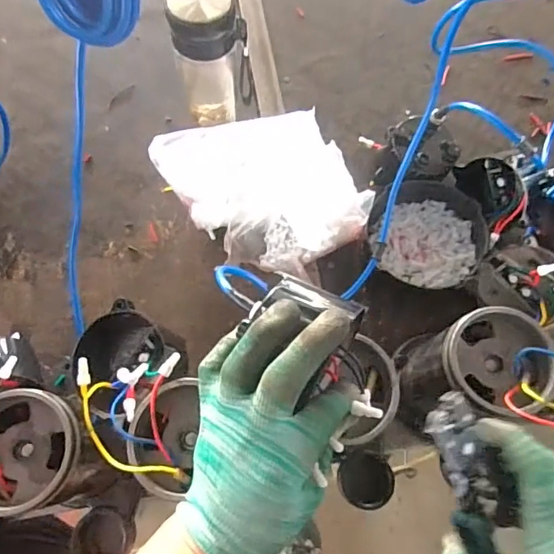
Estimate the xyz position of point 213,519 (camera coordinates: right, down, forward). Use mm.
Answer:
(-40, 152, 303)

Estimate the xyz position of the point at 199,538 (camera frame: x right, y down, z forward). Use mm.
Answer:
(-48, 162, 301)

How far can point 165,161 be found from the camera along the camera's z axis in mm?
599

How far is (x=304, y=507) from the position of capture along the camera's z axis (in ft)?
0.976

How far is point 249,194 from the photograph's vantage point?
0.603 meters

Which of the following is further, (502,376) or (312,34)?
(312,34)

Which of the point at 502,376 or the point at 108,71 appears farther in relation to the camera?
the point at 108,71

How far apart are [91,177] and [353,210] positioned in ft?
1.143

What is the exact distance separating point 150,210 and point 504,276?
0.446 meters

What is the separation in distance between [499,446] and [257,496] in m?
0.160

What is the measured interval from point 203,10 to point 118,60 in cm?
28.1

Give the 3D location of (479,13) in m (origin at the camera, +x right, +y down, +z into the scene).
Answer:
(0.314, -0.409, 0.750)

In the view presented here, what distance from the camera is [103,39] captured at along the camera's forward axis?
340 mm

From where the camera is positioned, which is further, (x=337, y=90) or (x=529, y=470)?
(x=337, y=90)

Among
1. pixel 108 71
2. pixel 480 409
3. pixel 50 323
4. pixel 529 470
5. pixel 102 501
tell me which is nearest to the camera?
pixel 529 470

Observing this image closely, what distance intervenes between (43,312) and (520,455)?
1.706 ft

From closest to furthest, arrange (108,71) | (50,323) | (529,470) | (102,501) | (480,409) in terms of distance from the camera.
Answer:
(529,470), (480,409), (102,501), (50,323), (108,71)

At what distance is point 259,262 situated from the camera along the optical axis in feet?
1.970

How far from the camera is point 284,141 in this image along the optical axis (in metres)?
0.620

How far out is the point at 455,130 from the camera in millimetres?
673

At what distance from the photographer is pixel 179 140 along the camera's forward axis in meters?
0.598

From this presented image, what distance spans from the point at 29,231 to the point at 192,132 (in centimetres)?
24.3

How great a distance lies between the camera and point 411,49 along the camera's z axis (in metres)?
0.731
